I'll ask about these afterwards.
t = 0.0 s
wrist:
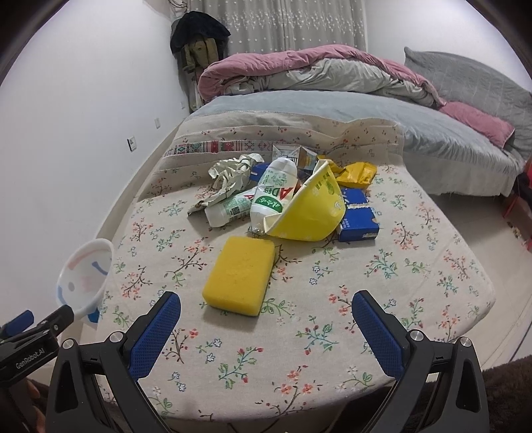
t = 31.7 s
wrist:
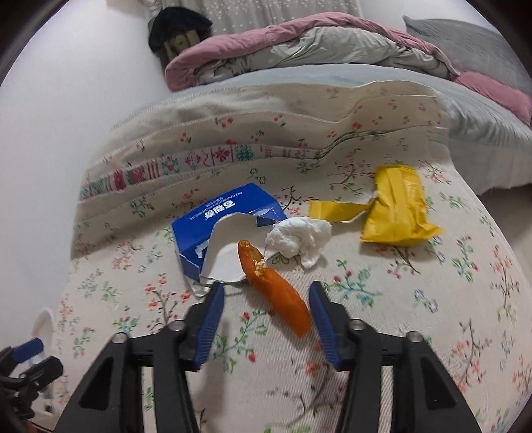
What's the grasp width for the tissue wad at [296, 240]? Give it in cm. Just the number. 4
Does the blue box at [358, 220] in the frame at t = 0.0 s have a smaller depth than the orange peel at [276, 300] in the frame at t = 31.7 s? nope
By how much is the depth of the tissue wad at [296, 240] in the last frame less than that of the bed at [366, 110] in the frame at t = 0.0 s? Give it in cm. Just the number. 34
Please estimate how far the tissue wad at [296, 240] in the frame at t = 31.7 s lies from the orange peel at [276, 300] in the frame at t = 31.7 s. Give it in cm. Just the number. 5
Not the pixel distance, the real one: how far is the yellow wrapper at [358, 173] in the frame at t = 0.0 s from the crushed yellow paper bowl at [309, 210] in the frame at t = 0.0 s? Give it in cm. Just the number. 19
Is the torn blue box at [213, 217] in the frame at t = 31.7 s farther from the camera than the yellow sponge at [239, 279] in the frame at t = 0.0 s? nope
